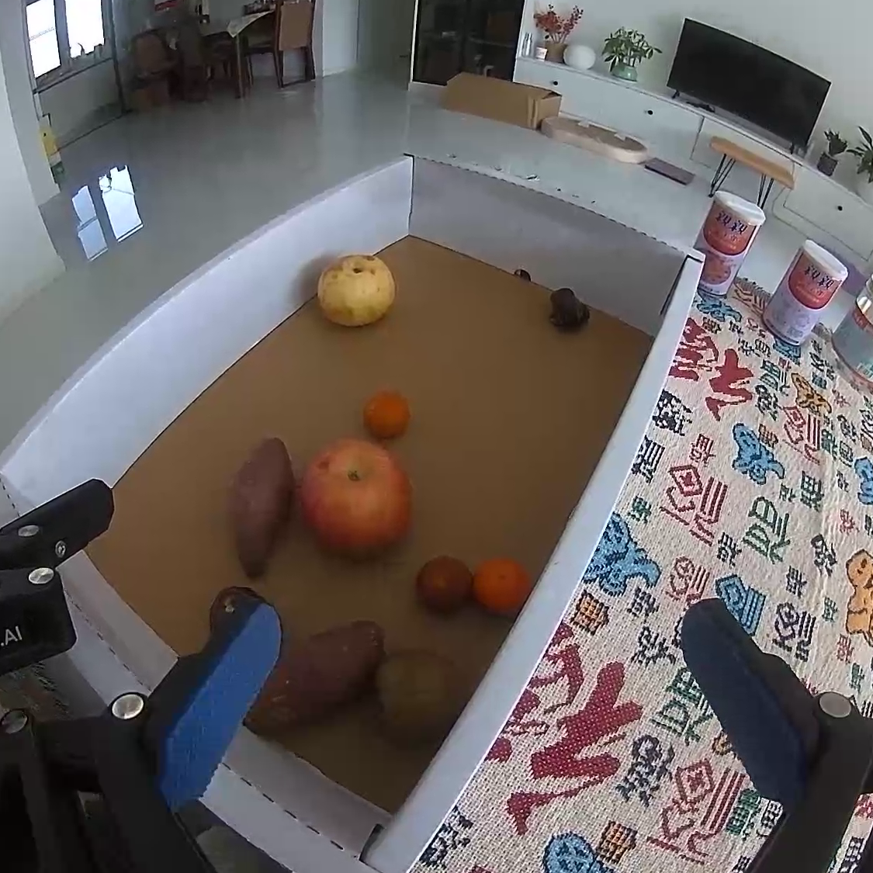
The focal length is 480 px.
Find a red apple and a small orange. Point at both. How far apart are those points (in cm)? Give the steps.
Red apple: pixel (355, 489), depth ~ 24.7 cm
Small orange: pixel (502, 583), depth ~ 25.6 cm
Difference across the image ~ 9.4 cm
Depth difference = 25.6 - 24.7 = 0.9 cm
Straight-line distance = sqrt(difference across the image**2 + depth difference**2) = sqrt(9.4**2 + 0.9**2) = 9.4 cm
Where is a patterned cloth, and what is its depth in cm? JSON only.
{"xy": [774, 493], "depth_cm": 34.4}
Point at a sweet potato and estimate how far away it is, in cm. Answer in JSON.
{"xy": [321, 671], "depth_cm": 20.9}
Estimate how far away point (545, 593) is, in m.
0.183
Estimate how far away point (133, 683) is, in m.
0.136
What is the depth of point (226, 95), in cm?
265.0
